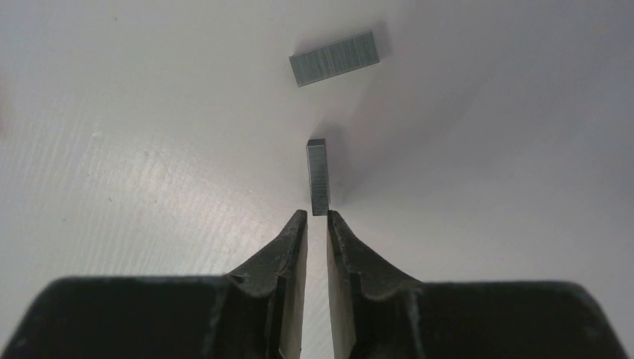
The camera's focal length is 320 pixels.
Operator: Between point column 506, row 80 and point column 421, row 98, how far is it? (in millimetres)
Robot: 35
Operator: Depth reading at point column 82, row 237? (in millimetres)
Robot: 178
Operator: Let me know the depth of point column 506, row 80. (in millimetres)
Robot: 131
Operator: Report the point-to-point distance between point column 203, row 164 and point column 493, row 190. (in millimetres)
Robot: 137
Operator: Estimate how far point column 82, row 237 lies from point column 440, row 91 in the physical scene. (in millimetres)
Robot: 201
Operator: Give me the depth of point column 333, row 63. (in millimetres)
Robot: 128
Operator: Report the depth value at point column 493, row 190. (in millimetres)
Robot: 148
Operator: I want to know how far point column 440, row 91 is from the camera. (in millimetres)
Robot: 135
